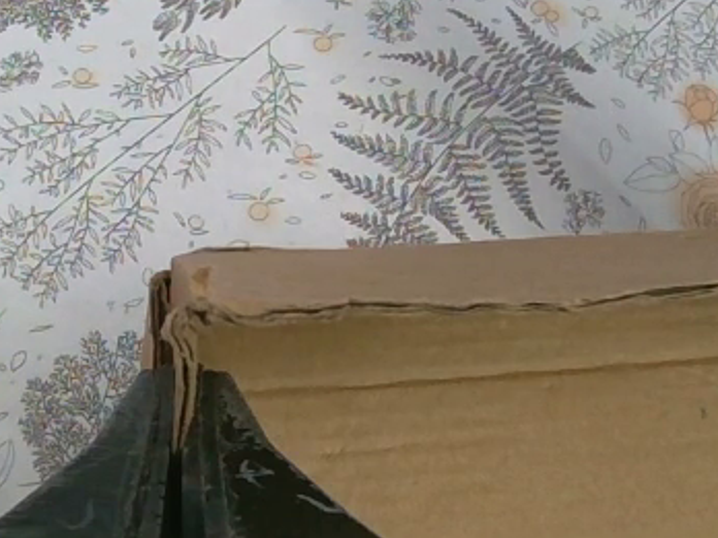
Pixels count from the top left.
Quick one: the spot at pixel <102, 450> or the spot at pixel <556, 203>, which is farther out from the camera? The spot at pixel <556, 203>.
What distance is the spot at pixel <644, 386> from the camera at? Approximately 19.7 centimeters.
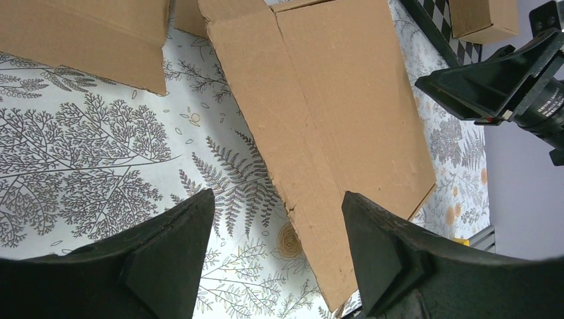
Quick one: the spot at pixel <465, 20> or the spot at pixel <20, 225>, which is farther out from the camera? The spot at pixel <465, 20>.
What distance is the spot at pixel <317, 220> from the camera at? Approximately 24.3 centimeters.
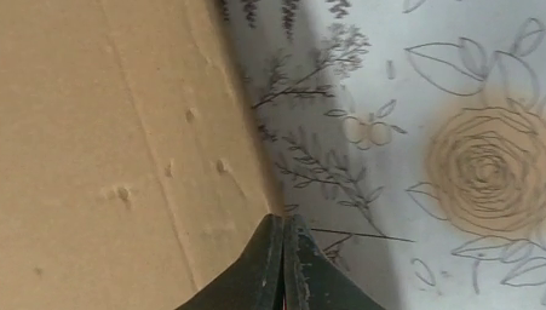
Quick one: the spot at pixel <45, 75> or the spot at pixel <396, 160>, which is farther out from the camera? The spot at pixel <45, 75>.
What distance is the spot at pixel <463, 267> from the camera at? Approximately 16.8 centimeters.
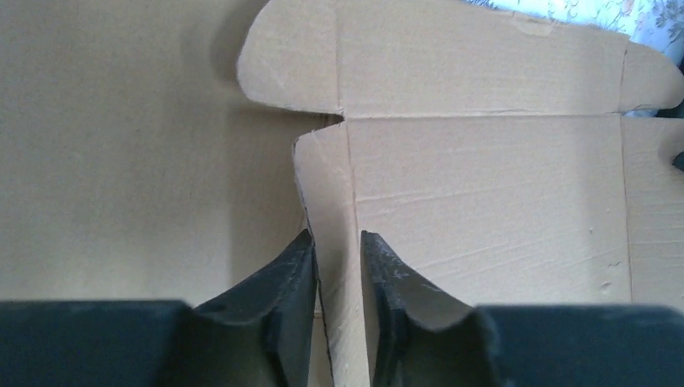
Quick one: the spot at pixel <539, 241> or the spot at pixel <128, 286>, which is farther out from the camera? The spot at pixel <539, 241>.
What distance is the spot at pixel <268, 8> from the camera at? Approximately 14.6 centimeters.
